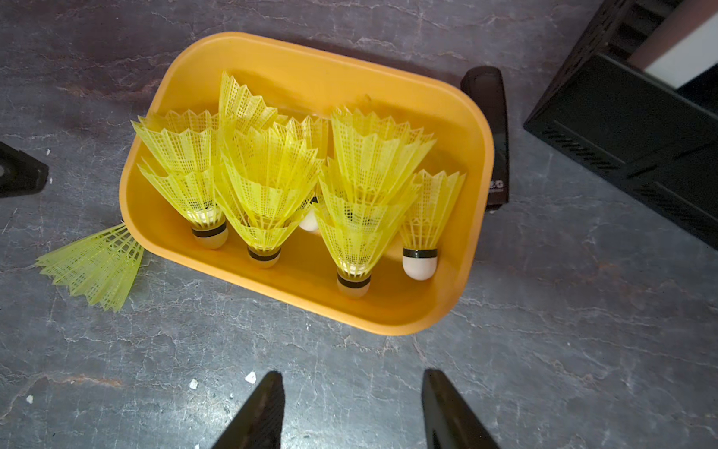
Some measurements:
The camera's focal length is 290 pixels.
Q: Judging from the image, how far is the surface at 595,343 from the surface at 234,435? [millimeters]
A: 273 mm
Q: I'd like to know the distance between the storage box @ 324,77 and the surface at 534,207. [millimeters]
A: 201 mm
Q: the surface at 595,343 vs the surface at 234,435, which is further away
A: the surface at 595,343
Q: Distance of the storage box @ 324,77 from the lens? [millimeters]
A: 226 mm
